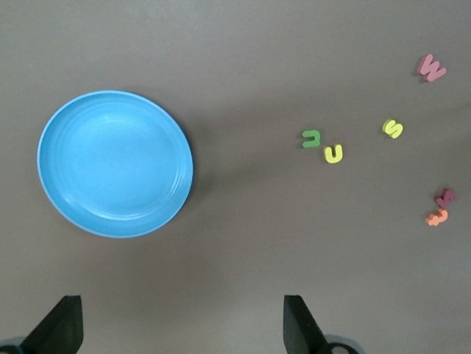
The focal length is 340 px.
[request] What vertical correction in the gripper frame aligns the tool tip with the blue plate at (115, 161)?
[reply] 5.3cm up
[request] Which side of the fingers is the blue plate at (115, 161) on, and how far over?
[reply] 10.9cm to the left
